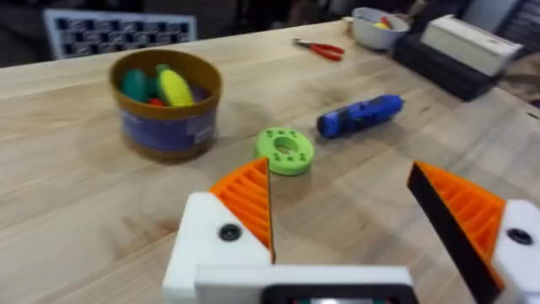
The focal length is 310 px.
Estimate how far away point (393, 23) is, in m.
0.849
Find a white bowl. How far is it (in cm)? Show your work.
Location: (374, 37)
Edges: (353, 22), (398, 37)
Span in the image = √((398 - 353)² + (37 - 22)²) = 47 px
Actual span ≈ 12.2 cm
Distance from the camera = focal length · actual span / span in the image = 310 · 12.2 / 47 = 80.5 cm
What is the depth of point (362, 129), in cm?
55.9
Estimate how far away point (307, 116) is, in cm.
56.0
